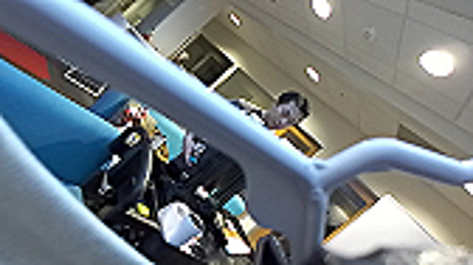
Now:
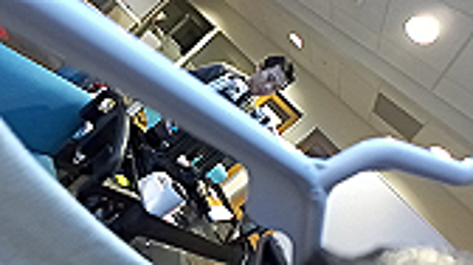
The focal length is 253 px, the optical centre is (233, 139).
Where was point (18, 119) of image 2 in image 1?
[55, 149]
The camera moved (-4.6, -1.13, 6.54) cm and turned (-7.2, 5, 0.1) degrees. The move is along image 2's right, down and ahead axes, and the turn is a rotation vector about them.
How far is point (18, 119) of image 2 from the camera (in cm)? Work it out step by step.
Match in image 1: (55, 149)
Lens distortion: small
With the camera's turn undone = (55, 149) rotated by (7.2, -5, -0.1) degrees = (19, 117)
Shift in y = 117 - 119 = -2 px, too small to triangulate
Depth ≈ 86.6 cm
